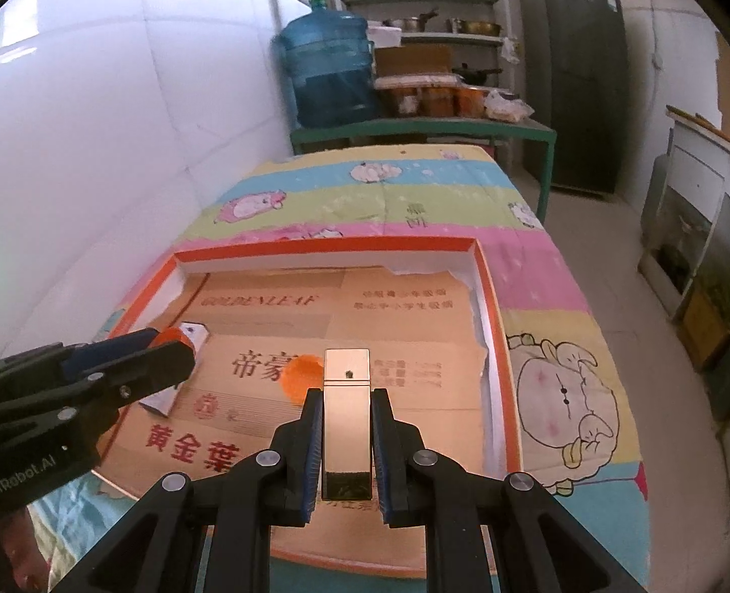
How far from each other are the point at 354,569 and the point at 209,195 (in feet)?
1.893

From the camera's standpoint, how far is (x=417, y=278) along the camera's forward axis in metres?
0.251

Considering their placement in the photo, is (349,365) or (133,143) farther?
(133,143)

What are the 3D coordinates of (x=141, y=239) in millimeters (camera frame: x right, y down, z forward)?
(-307, -85, 347)

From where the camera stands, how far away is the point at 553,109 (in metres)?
1.303

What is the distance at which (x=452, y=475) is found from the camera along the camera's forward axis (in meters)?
0.070

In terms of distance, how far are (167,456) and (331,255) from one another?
0.669 feet

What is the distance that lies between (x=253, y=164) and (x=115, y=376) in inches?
26.73

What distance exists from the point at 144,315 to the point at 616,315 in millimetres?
1281

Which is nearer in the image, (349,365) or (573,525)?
(573,525)

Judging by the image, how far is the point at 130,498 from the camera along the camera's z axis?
0.408ft

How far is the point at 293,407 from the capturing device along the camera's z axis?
6.88 inches

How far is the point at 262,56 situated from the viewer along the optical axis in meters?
0.624

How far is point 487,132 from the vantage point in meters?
0.766

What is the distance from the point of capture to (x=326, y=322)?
0.226 m

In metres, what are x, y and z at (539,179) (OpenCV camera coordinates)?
(1.158, -0.793, 1.734)

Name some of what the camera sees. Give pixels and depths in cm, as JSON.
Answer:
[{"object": "shiny gold box", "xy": [346, 425], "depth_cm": 10.5}]
